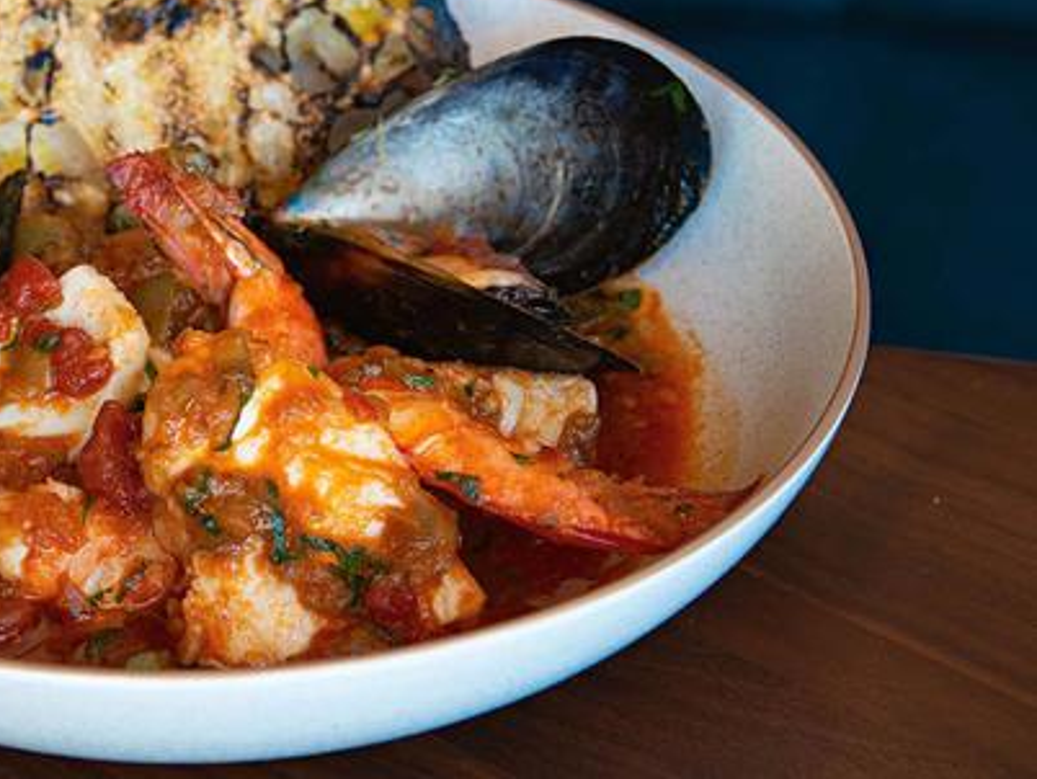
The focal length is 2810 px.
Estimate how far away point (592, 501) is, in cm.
43.9
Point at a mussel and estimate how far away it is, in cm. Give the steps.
Position in the image: (504, 194)
Opposite edges: (308, 287), (700, 112)
Size in the image = sqrt((700 - 308)**2 + (287 - 112)**2) = 429 px
Actual size ~ 8.1 cm
Depth = focal length * actual size / size in the image = 2810 * 8.1 / 429 = 53.1 cm
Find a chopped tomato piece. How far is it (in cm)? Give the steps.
Position in the image: (114, 463)
Opposite edges: (107, 403), (122, 512)
Size in the image = sqrt((122 - 107)**2 + (512 - 403)**2) = 110 px
Actual size ~ 1.8 cm
Depth = focal length * actual size / size in the image = 2810 * 1.8 / 110 = 46.0 cm
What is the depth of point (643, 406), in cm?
50.6
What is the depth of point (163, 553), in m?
0.45
